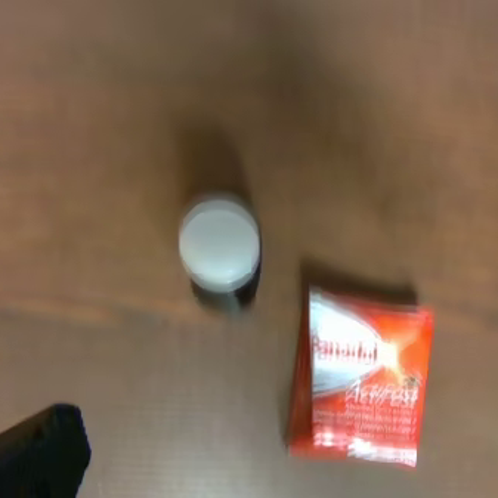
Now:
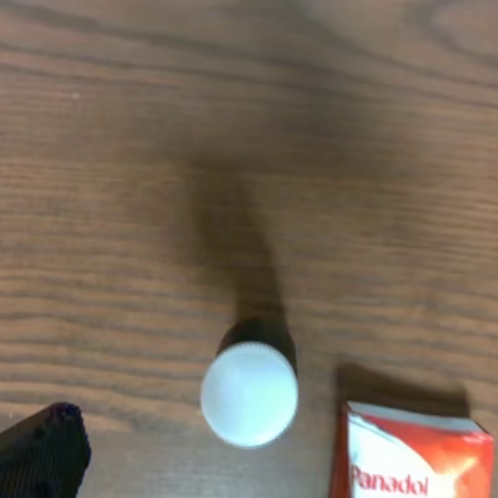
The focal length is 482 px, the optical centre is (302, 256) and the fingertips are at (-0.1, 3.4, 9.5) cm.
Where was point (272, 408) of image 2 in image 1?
[237, 251]
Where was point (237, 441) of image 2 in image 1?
[209, 277]
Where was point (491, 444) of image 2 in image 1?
[431, 320]
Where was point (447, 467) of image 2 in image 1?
[393, 337]
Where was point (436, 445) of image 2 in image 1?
[385, 318]
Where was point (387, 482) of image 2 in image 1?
[342, 348]
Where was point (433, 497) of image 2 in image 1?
[381, 361]
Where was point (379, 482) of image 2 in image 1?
[335, 348]
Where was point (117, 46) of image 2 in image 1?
out of view
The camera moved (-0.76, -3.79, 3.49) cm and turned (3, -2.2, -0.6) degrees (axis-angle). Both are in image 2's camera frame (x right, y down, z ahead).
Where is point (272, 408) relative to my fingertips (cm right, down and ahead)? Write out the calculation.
Match in image 1: (237, 251)
Lens distortion: small
Corrected for the turn = (237, 251) rotated by (-3, 2.2, 0.6) degrees = (256, 276)
Parallax in y = 276 − 408 = -132 px
Pixels from centre = 276 − 256 = 20 px
Depth = (focal length × move down − pixels from centre × move ahead) ÷ parallax = (482 × (-3.79) − 20 × 3.49) ÷ (-132) = (-1826.78 − 69.8) ÷ (-132) = -1896.58 ÷ (-132) = 14.4 cm
Right of the camera = (x − centre x) × depth ÷ focal length = (272 − 302) × 14.4 ÷ 482 = -0.9 cm
Down from the camera = (y − centre y) × depth ÷ focal length = (408 − 256) × 14.4 ÷ 482 = 4.5 cm
From the fingertips = (right, down, depth) − fingertips = (-0.9, 4.5, 14.4) − (-0.1, 3.4, 9.5) = (-0.8, 1.1, 4.9) cm
If I closed now, would that point be between the fingertips? no
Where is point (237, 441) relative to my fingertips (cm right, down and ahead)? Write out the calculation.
Match in image 1: (209, 277)
Lens distortion: small
Corrected for the turn = (209, 277) rotated by (-3, 2.2, 0.6) degrees = (227, 301)
Parallax in y = 301 − 441 = -140 px
Pixels from centre = 301 − 256 = 45 px
Depth = (focal length × move down − pixels from centre × move ahead) ÷ parallax = (482 × (-3.79) − 45 × 3.49) ÷ (-140) = (-1826.78 − 157.05) ÷ (-140) = -1983.83 ÷ (-140) = 14.2 cm
Right of the camera = (x − centre x) × depth ÷ focal length = (237 − 302) × 14.2 ÷ 482 = -1.9 cm
Down from the camera = (y − centre y) × depth ÷ focal length = (441 − 256) × 14.2 ÷ 482 = 5.5 cm
From the fingertips = (right, down, depth) − fingertips = (-1.9, 5.5, 14.2) − (-0.1, 3.4, 9.5) = (-1.8, 2.1, 4.7) cm
If I closed now, would that point be between the fingertips? no
